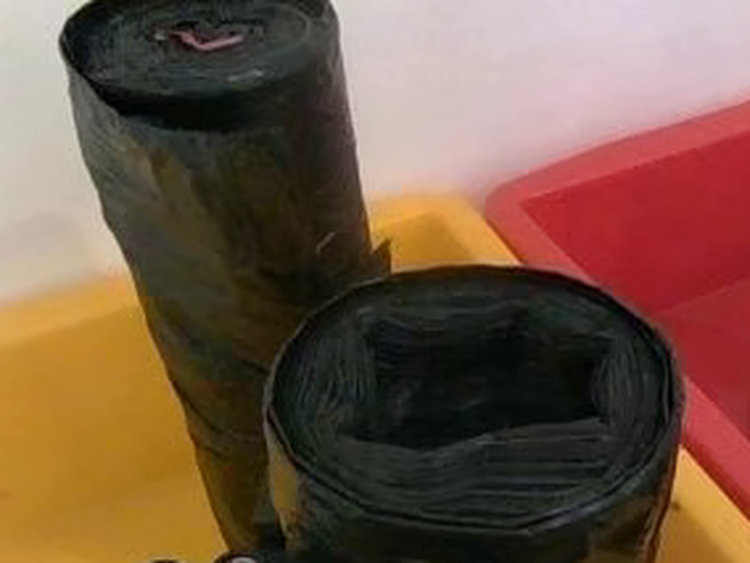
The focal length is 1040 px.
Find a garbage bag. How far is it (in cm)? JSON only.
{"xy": [207, 83], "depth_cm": 16.8}
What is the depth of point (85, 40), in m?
0.181
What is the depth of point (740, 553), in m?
0.218
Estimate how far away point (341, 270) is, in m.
0.196
